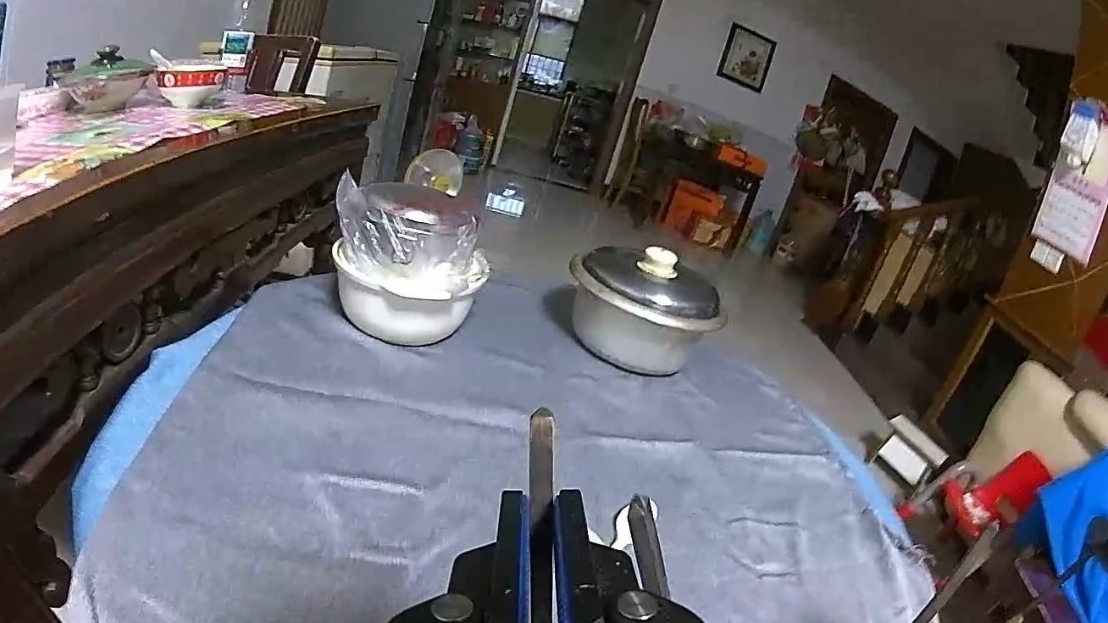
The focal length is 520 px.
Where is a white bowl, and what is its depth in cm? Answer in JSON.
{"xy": [398, 319], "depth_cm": 54.3}
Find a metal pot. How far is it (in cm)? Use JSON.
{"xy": [643, 308], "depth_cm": 60.4}
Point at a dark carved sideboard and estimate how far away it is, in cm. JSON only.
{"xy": [153, 227], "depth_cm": 36.3}
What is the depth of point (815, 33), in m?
3.63
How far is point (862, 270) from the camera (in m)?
2.81
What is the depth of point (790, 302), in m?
3.53
